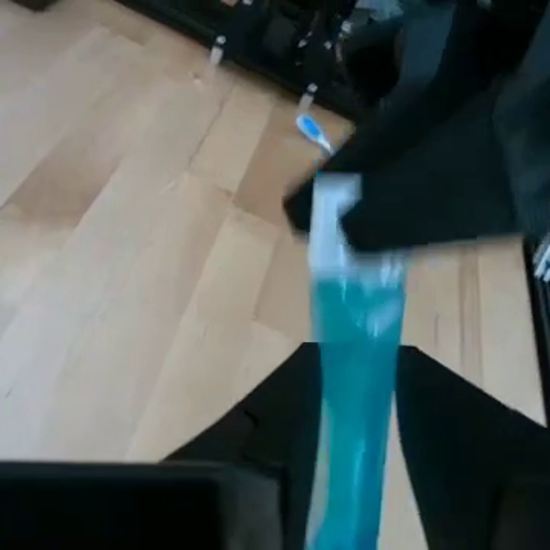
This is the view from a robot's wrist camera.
<question>Checking: how far is the blue tube seen at [350, 381] from my camera right now?</question>
<answer>0.110 m</answer>
<question>You're looking through the wrist camera. How would you move to aim straight at the blue tube seen at [350, 381]?</question>
<answer>0.001 m left / 0.003 m down</answer>
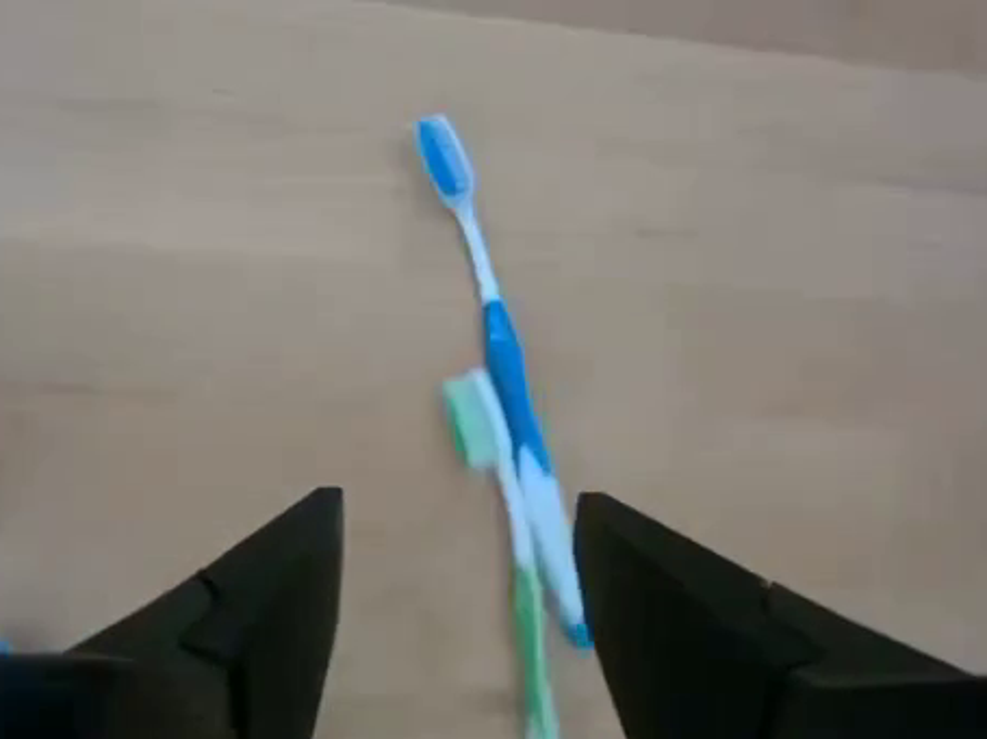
<question>Checking: how far is the blue toothbrush seen at [495, 358] from my camera right now?</question>
<answer>0.237 m</answer>
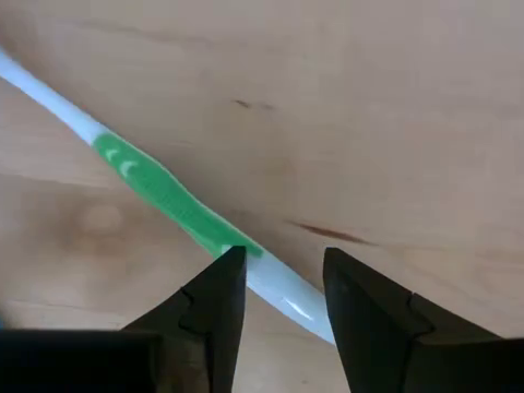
<question>Checking: how far is the green-and-white toothbrush seen at [155, 191] from my camera right now?</question>
<answer>0.110 m</answer>
